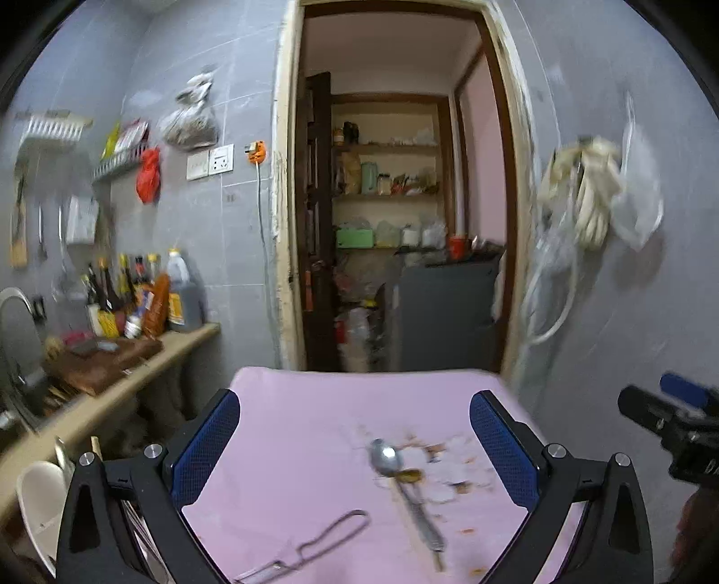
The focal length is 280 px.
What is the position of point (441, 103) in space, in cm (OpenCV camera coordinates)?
(62.4, -151.1, 149.7)

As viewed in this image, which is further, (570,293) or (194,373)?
(194,373)

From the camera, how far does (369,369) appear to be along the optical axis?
1.754m

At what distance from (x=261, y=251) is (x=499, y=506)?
76.1cm

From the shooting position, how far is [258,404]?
40.4cm

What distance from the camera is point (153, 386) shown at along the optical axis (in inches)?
28.44

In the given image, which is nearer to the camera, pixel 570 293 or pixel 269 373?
pixel 269 373

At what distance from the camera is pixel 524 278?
692 mm

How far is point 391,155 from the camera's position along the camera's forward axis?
179.3 centimetres

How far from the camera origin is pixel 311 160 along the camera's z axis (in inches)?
53.03

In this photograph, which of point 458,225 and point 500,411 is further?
point 458,225

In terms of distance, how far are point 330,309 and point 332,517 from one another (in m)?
1.338

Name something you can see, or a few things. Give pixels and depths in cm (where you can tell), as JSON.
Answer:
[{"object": "metal spoon", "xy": [405, 490], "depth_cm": 25.7}, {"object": "pink floral tablecloth", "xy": [297, 431], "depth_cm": 35.7}, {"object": "white utensil holder", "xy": [41, 503]}, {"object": "bag", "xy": [637, 197]}, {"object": "counter", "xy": [135, 373], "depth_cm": 46.0}, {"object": "wire-handled utensil", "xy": [315, 546]}]

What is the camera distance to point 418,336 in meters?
1.126

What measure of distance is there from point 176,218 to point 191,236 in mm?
90

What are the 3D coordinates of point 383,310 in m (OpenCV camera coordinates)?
(0.166, -0.021, 1.653)

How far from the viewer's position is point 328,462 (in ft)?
0.999

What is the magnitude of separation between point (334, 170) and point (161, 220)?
133.8 centimetres
